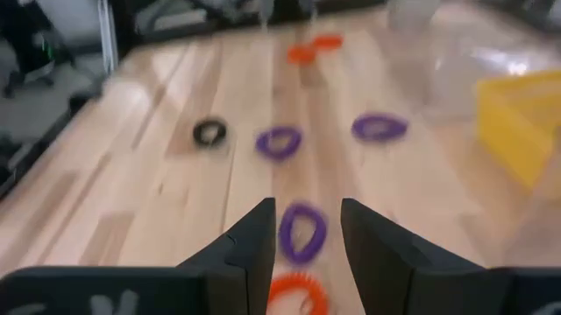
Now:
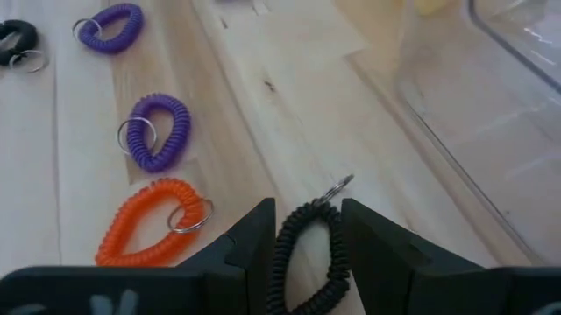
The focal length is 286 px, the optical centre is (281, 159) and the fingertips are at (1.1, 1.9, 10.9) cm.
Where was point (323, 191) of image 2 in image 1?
out of view
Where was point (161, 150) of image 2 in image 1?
[303, 248]
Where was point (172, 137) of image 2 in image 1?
[313, 240]
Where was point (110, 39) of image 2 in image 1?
[275, 148]
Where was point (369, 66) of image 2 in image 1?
[481, 233]
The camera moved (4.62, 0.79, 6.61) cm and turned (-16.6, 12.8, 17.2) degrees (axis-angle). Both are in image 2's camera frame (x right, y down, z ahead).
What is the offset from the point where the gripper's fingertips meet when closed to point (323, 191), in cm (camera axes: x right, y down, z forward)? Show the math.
Same point in image 1: out of view, so can't triangulate
Depth by eye ≈ 14.6 cm
Right of the camera = (x − centre x) × depth ÷ focal length = (323 − 281) × 14.6 ÷ 286 = 2.1 cm
Down from the camera = (y − centre y) × depth ÷ focal length = (191 − 159) × 14.6 ÷ 286 = 1.6 cm
From the fingertips = (right, down, depth) − fingertips = (2.1, 1.6, 14.6) − (1.1, 1.9, 10.9) = (1.0, -0.3, 3.7) cm
If I closed now, would that point be between the fingertips? no
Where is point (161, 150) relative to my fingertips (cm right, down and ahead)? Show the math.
Same point in image 1: (303, 248)
Lens distortion: small
With the camera's turn undone = (303, 248) rotated by (16.6, -12.8, -17.2) degrees = (252, 163)
Shift in x = 252 − 161 = 91 px
Pixels from centre = 252 − 281 = -29 px
Depth = (focal length × move right − pixels from centre × move ahead) ÷ shift = (286 × 4.62 − (-29) × 6.61) ÷ 91 = (1321.32 − (-191.69)) ÷ 91 = 1513.01 ÷ 91 = 16.6 cm
Right of the camera = (x − centre x) × depth ÷ focal length = (161 − 281) × 16.6 ÷ 286 = -7.0 cm
Down from the camera = (y − centre y) × depth ÷ focal length = (150 − 159) × 16.6 ÷ 286 = -0.5 cm
From the fingertips = (right, down, depth) − fingertips = (-7.0, -0.5, 16.6) − (1.1, 1.9, 10.9) = (-8.1, -2.4, 5.7) cm
If I closed now, would that point be between the fingertips? no
